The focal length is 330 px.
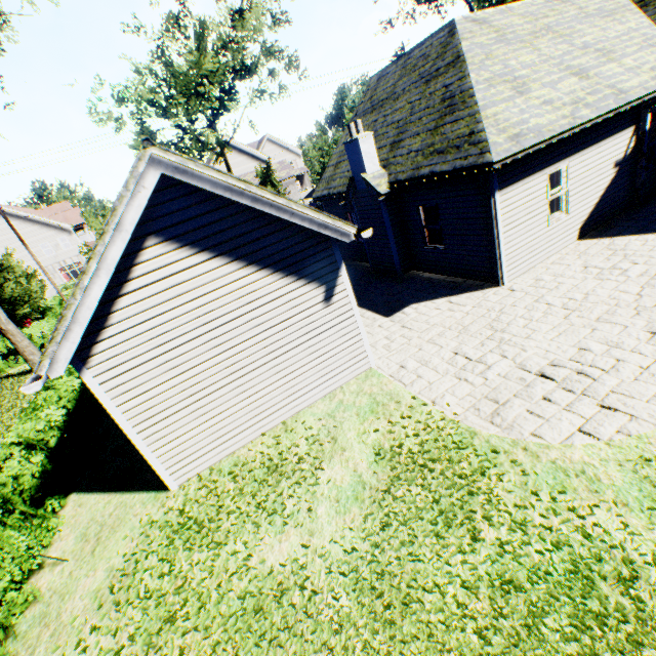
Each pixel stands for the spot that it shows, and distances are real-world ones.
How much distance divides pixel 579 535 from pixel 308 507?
143 inches

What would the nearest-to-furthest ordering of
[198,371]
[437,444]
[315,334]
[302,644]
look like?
1. [302,644]
2. [437,444]
3. [198,371]
4. [315,334]

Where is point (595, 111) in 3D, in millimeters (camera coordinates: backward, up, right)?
(-9344, 6176, 7606)

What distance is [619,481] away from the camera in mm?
4246

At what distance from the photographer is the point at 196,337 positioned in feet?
20.2

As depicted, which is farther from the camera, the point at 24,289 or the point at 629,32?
the point at 24,289

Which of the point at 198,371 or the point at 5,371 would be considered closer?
the point at 198,371

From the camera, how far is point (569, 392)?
569 centimetres

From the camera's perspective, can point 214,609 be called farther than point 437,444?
No

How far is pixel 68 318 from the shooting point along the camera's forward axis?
4.69 m

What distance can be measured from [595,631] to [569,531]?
0.99m

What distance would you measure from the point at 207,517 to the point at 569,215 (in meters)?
12.7

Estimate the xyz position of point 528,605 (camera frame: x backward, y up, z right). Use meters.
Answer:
(-3.46, -2.92, 2.11)

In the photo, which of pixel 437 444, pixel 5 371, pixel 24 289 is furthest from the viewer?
pixel 24 289

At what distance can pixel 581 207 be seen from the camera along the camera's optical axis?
10.4 m

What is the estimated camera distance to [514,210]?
9078 millimetres

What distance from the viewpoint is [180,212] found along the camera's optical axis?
5.51 m

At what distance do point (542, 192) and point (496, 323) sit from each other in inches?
175

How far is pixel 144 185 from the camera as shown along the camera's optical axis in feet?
15.6

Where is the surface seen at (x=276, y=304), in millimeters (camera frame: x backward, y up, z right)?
(-6688, 470, -1055)

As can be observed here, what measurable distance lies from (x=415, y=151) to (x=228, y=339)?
905cm

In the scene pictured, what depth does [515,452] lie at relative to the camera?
5051 millimetres

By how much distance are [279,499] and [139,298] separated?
419cm
